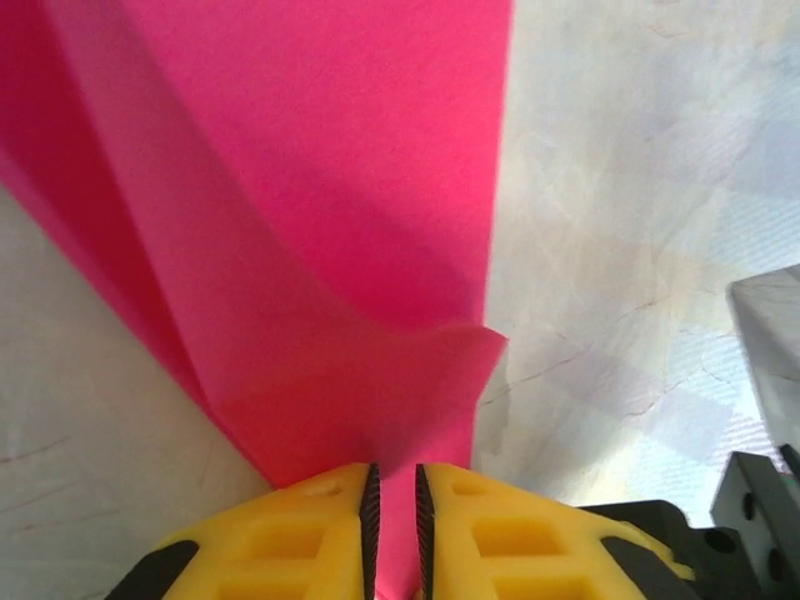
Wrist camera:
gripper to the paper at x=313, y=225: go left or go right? Left.
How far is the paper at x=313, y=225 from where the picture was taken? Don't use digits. Seventy-two millimetres.
